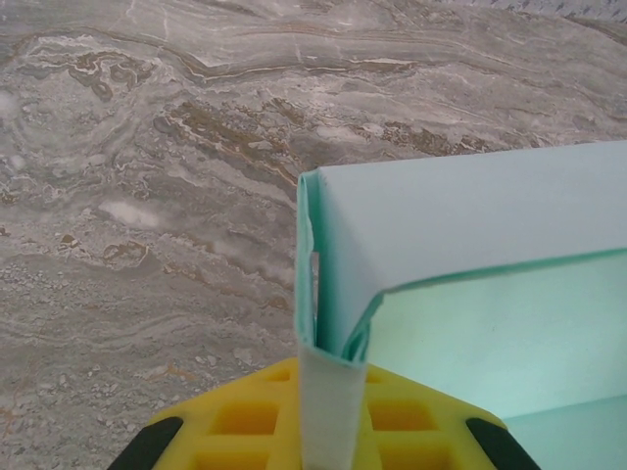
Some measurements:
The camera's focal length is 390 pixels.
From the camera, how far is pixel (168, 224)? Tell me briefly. Its depth is about 22.2 cm.
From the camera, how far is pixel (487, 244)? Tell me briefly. Its depth is about 7.0 cm.
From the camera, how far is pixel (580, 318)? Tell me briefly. Its depth is about 13.2 cm.
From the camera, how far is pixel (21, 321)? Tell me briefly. Its depth is about 18.0 cm.
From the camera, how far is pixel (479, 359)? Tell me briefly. Its depth is about 13.0 cm.
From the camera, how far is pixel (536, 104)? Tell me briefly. Its depth is about 38.2 cm.
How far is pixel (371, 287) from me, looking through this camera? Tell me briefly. Around 6.3 cm.
